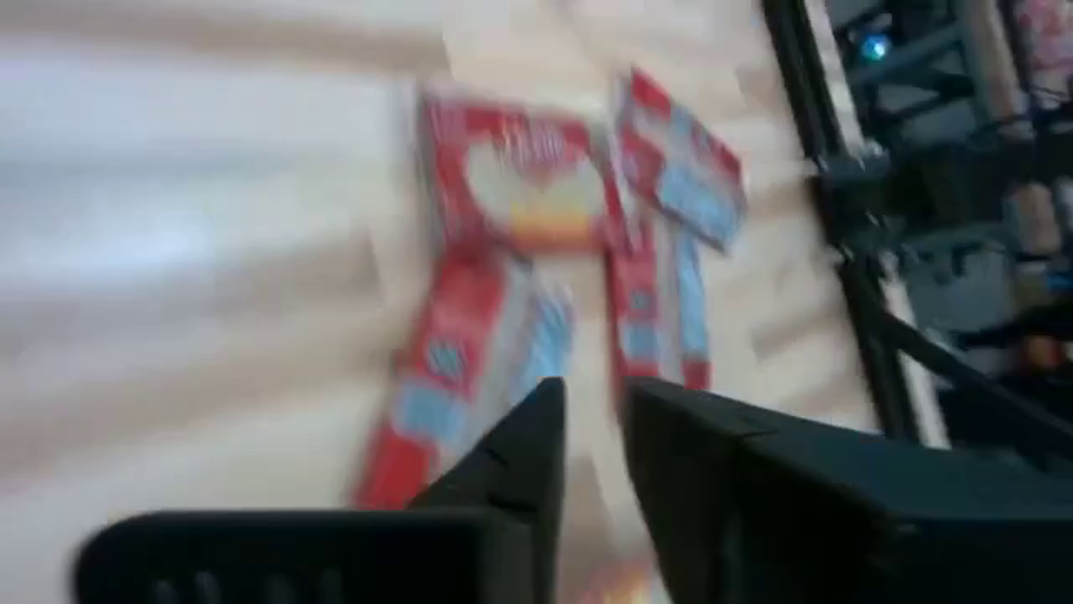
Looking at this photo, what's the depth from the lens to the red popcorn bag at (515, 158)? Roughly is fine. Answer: Maybe 39 centimetres.
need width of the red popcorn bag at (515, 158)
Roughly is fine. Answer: The red popcorn bag at (515, 158): about 10 centimetres.
